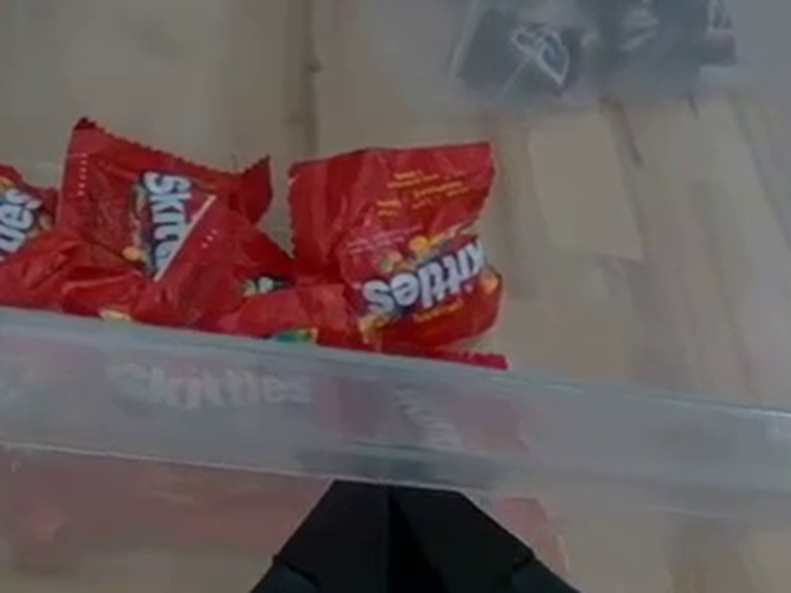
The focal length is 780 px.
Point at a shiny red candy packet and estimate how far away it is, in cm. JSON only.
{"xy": [385, 202], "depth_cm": 23.9}
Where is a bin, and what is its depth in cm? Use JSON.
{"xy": [737, 197], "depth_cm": 33.8}
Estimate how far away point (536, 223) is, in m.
0.306
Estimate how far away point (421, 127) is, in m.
0.321
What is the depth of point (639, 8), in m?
0.385
